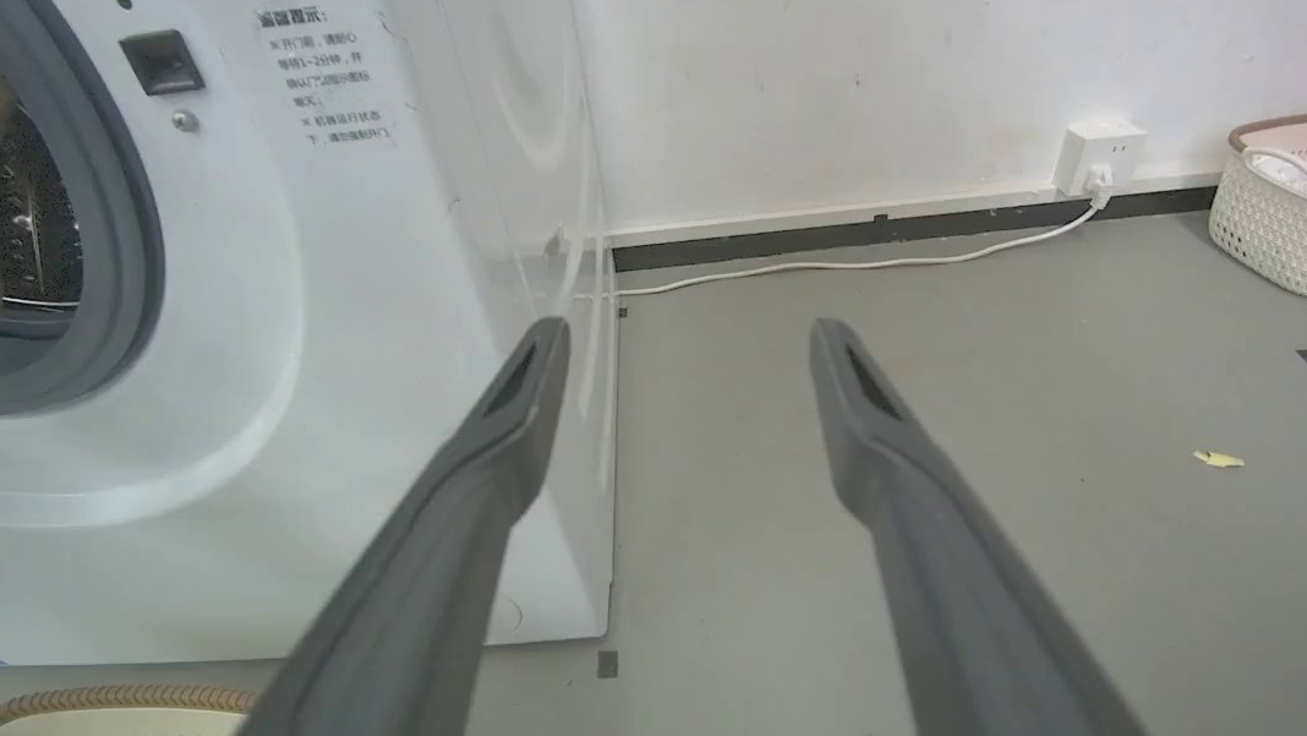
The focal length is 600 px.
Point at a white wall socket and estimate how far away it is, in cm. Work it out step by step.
Pixel: (1104, 140)
Endpoints: (1059, 159), (1142, 159)
Apparent size = 1142 - 1059 = 83 px
Real size: about 11.1 cm
Distance = focal length * real size / apparent size = 600 * 11.1 / 83 = 80.2 cm
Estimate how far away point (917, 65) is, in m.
0.750
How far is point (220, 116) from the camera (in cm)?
22.8
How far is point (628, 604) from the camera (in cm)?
52.9
